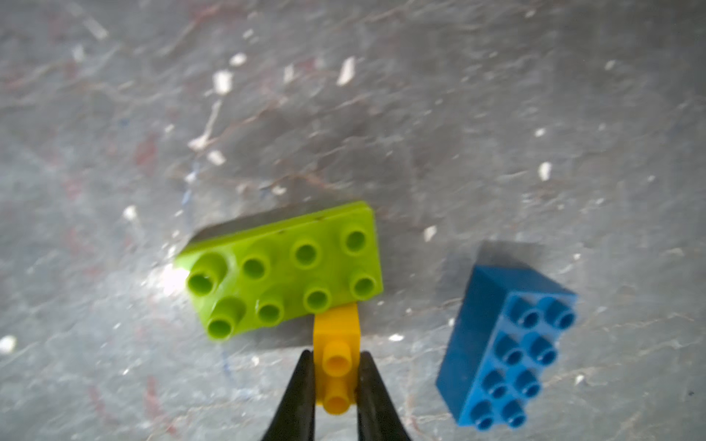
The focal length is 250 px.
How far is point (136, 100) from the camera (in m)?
0.070
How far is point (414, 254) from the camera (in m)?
0.100
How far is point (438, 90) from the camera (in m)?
0.082
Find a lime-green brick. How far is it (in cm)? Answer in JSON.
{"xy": [270, 273], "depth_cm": 8.1}
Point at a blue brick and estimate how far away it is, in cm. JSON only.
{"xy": [516, 314], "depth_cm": 9.0}
